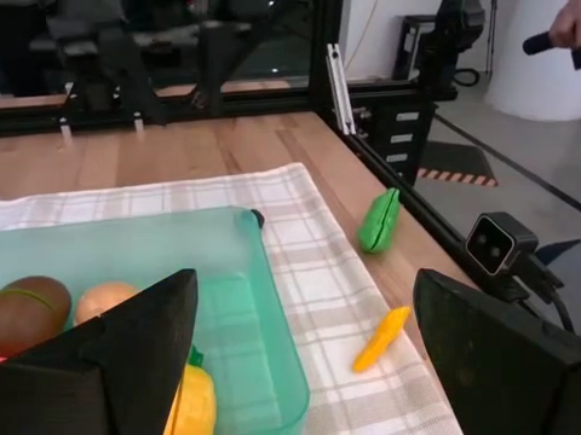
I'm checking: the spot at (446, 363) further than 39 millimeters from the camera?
Yes.
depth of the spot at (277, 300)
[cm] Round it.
25 centimeters.
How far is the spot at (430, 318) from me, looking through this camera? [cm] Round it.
Maybe 10 centimeters.
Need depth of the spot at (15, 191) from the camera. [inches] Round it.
18 inches from the camera.
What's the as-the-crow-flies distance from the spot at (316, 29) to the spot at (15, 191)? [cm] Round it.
They're about 48 centimeters apart.
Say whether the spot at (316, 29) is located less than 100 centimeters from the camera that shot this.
Yes.
